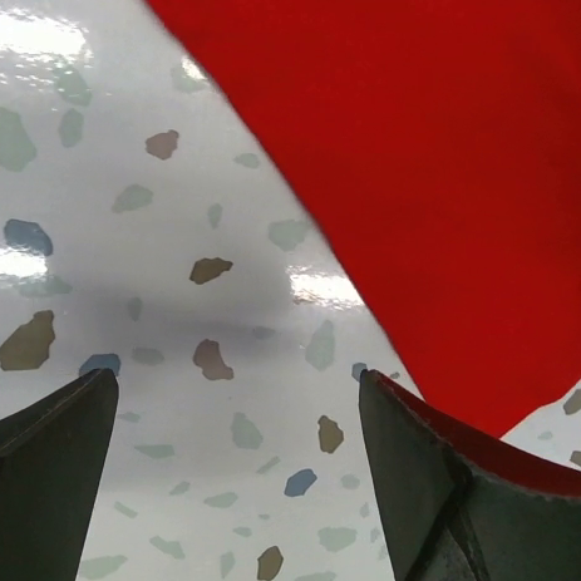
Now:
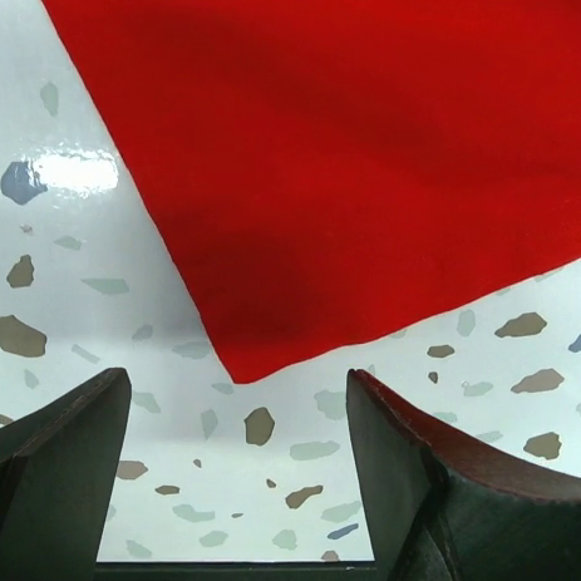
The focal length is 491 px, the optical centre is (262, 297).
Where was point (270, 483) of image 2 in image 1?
out of view
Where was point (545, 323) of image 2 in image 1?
hidden
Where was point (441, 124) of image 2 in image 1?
[422, 325]
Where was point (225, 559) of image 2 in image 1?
out of view
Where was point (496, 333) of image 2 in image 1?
hidden
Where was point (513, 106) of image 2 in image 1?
[470, 312]
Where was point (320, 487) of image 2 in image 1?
out of view
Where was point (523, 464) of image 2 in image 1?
on the gripper
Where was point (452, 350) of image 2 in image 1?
hidden
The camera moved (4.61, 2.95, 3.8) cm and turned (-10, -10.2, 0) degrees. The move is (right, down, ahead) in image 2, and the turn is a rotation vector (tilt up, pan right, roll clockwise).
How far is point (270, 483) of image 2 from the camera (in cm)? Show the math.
Same point in image 1: out of view, so can't triangulate
Depth ≈ 21.7 cm
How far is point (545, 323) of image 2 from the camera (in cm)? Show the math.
Same point in image 1: hidden, so can't triangulate
Depth ≈ 18.4 cm
